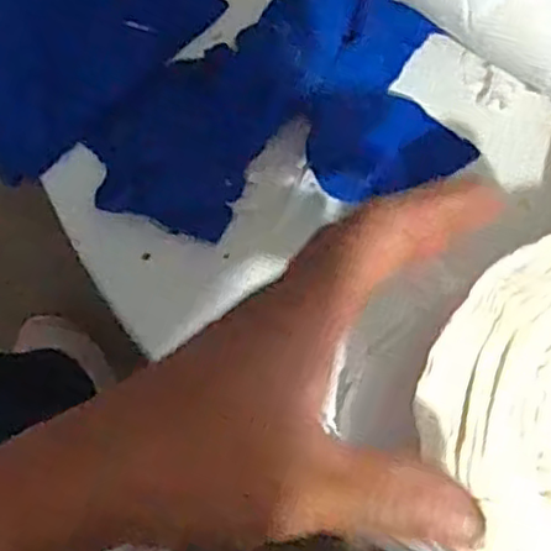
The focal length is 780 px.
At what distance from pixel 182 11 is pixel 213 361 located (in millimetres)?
310

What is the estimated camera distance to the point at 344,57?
46.5 centimetres

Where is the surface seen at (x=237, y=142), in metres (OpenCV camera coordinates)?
(-0.022, -0.078, 0.455)

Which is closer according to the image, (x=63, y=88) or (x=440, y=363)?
(x=440, y=363)

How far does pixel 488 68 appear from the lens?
47.1cm

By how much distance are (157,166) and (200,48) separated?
0.266 ft

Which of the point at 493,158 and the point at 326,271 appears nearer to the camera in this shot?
the point at 326,271

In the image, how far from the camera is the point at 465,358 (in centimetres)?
26.4

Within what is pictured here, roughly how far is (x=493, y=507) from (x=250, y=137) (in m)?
0.270

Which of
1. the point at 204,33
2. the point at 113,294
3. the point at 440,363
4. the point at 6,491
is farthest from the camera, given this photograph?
the point at 204,33

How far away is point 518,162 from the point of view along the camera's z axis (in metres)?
0.456

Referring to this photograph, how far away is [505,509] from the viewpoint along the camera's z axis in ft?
0.823

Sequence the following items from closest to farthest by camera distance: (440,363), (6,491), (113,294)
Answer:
(6,491)
(440,363)
(113,294)

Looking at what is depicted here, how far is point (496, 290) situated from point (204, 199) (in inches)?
8.59

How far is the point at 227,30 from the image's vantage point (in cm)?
47.8

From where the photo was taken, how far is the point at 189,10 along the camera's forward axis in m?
0.481

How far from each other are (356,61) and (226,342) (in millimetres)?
280

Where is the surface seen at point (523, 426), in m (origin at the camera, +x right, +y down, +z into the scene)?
(0.082, 0.050, 0.257)

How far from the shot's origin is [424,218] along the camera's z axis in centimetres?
24.0

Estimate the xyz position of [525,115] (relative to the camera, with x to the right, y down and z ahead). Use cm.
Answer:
(15.2, -9.7, 46.3)

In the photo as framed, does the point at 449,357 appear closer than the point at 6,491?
No

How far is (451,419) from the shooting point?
0.258 m

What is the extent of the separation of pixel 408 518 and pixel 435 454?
0.143 ft
